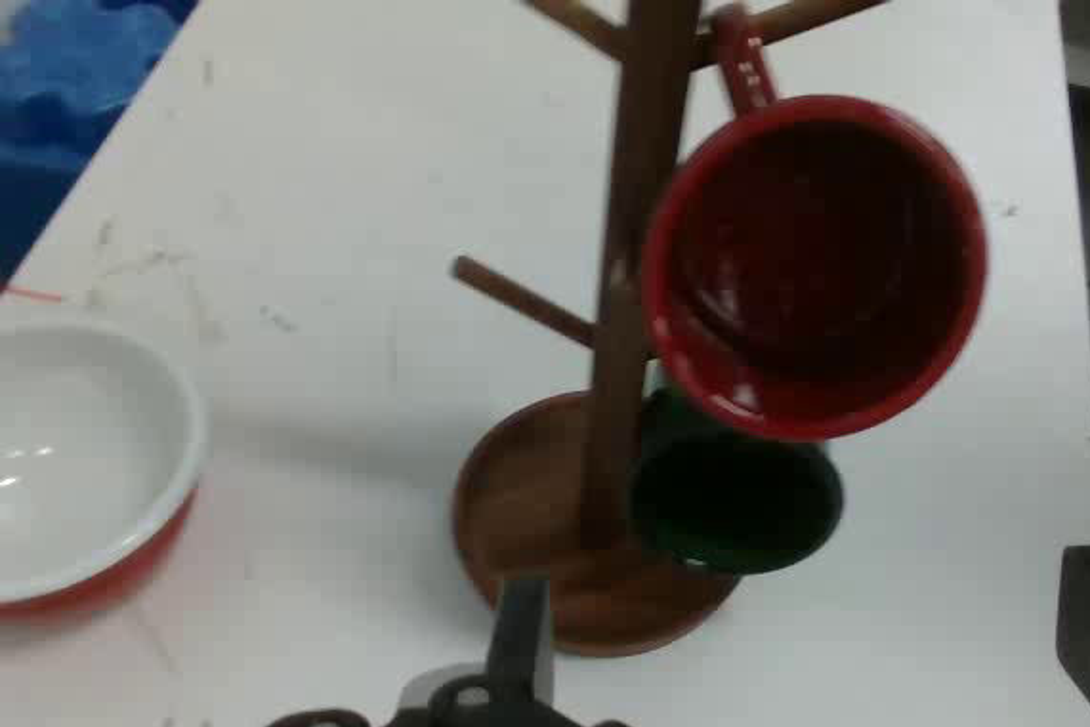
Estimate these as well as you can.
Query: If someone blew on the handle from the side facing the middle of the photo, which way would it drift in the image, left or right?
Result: Right.
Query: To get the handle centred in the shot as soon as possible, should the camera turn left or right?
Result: Right.
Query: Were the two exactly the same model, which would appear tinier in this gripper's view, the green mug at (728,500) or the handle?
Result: The green mug.
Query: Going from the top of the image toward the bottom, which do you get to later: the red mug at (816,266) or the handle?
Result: The red mug.
